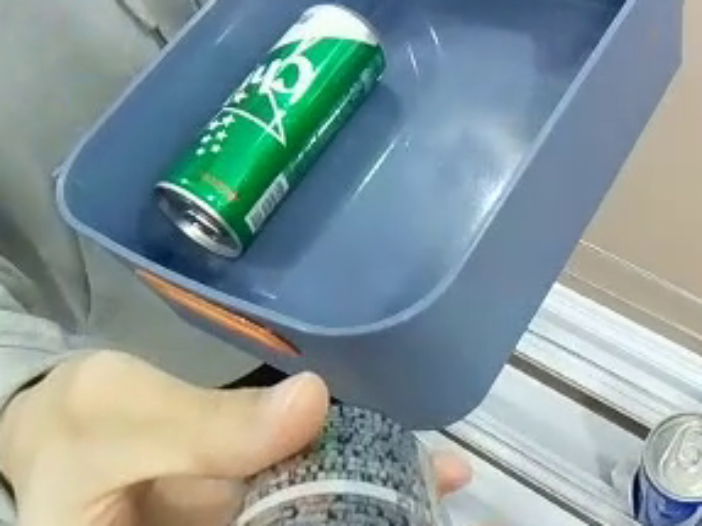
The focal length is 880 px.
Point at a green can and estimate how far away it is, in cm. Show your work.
Pixel: (292, 103)
Opposite edges: (186, 235), (363, 20)
Size in the image = sqrt((363 - 186)^2 + (235 - 20)^2) = 278 px
Actual size: about 13.8 cm
Depth = focal length * actual size / size in the image = 880 * 13.8 / 278 = 43.7 cm
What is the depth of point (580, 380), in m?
0.62
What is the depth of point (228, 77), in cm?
43.7
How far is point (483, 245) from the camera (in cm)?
30.0
